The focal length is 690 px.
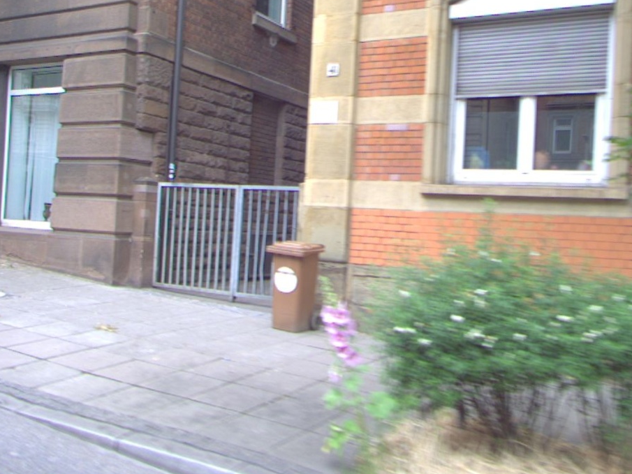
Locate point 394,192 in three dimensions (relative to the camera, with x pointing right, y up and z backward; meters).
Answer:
(0.88, 0.48, -7.59)

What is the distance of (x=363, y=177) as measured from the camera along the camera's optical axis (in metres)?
7.78

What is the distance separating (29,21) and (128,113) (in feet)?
8.64

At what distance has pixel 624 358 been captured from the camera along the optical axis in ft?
10.7

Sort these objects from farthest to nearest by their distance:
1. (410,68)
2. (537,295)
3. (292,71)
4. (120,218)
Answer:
(292,71), (120,218), (410,68), (537,295)

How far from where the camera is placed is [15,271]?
993cm

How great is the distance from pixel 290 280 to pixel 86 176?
13.0 ft

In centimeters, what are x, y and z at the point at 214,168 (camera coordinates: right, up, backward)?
(-160, 105, -1105)

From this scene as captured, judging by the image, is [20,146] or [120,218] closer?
[120,218]

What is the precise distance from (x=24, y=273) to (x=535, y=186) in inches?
273

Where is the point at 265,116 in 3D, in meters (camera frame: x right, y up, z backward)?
(-0.89, 2.09, -12.43)

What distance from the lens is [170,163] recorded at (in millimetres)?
10099

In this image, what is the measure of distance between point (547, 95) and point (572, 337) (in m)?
4.15

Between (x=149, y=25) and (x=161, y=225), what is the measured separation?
2715 mm

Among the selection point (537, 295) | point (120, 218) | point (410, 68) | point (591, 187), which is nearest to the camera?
point (537, 295)

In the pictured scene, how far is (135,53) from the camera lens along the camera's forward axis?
9632mm

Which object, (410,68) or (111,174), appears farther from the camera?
(111,174)

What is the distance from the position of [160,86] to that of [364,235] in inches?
158

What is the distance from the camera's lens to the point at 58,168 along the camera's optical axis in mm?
10023

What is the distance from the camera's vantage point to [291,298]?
24.2 feet

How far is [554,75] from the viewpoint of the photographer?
6901 mm

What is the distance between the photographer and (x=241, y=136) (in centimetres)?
1158

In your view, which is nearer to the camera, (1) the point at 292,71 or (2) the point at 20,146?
(2) the point at 20,146
